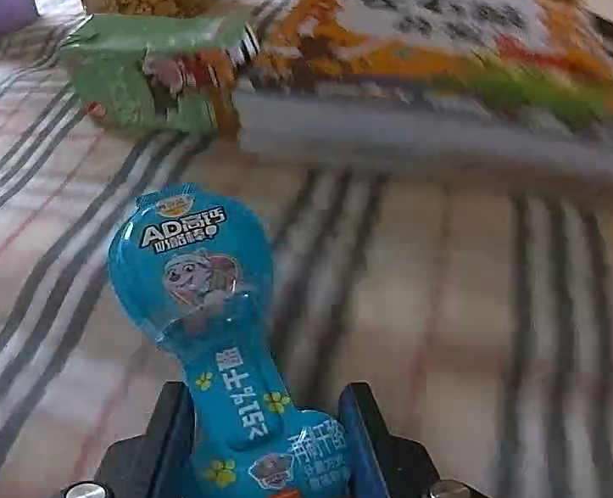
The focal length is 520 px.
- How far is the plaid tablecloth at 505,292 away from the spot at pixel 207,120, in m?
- 0.133 m
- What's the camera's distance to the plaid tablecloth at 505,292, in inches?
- 5.5 in
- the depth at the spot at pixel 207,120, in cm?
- 20.6 cm
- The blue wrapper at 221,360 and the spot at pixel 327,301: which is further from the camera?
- the spot at pixel 327,301
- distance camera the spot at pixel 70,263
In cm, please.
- 16.6 cm
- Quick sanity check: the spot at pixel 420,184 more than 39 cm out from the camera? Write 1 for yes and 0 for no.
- 0
